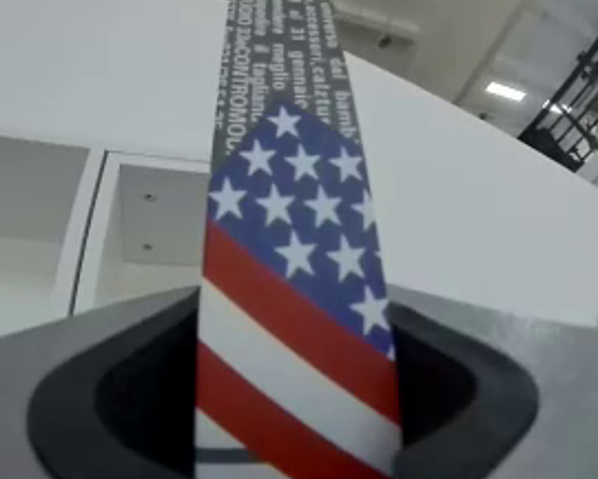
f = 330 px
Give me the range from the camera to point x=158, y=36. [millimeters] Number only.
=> 850
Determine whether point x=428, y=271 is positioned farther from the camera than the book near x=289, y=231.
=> Yes
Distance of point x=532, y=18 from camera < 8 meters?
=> Yes
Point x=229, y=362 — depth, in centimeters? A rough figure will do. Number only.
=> 9
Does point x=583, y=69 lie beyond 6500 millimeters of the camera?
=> No
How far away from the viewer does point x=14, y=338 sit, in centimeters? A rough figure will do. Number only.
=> 7
